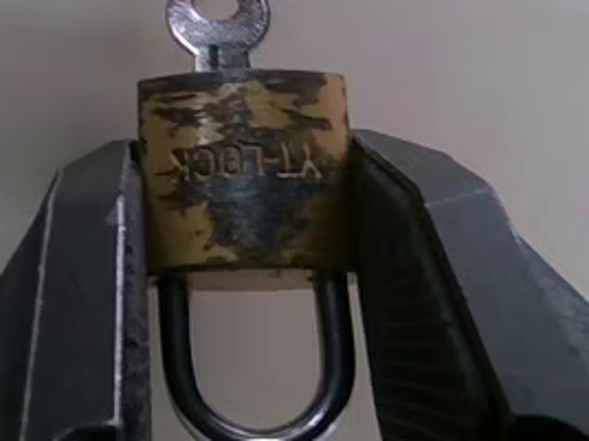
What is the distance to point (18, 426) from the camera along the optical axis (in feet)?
0.20

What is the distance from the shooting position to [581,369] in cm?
6.7

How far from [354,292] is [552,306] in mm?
43

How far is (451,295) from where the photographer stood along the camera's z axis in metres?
0.07

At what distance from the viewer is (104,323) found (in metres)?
0.07

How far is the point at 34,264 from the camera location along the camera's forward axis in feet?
0.23

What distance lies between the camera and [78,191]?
0.264 ft

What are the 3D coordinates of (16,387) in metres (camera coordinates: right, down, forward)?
(-0.020, 0.012, 0.062)

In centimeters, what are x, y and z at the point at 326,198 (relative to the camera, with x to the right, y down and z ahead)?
(0.3, -0.2, 9.2)

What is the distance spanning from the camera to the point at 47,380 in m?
0.06

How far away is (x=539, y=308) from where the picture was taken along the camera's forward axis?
2.78 inches

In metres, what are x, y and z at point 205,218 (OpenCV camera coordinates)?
(-0.009, 0.000, 0.091)

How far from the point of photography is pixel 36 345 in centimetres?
6.5

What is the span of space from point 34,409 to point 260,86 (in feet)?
0.15

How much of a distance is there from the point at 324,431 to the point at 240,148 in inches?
1.15
